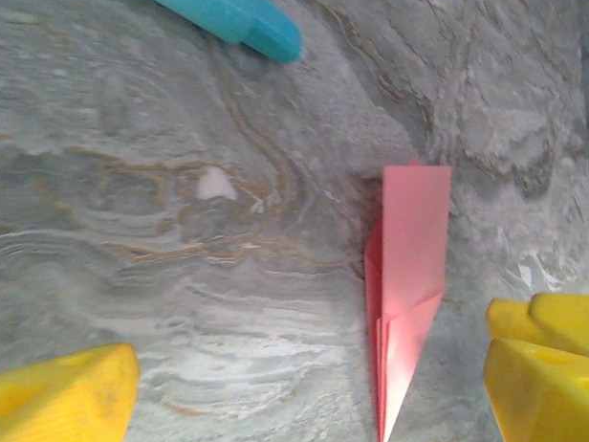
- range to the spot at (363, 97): 26.6 centimeters.
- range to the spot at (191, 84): 19.3 centimeters.
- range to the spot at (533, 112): 43.1 centimeters.
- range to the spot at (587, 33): 57.8 centimeters.
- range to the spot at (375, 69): 27.5 centimeters.
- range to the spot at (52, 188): 15.7 centimeters.
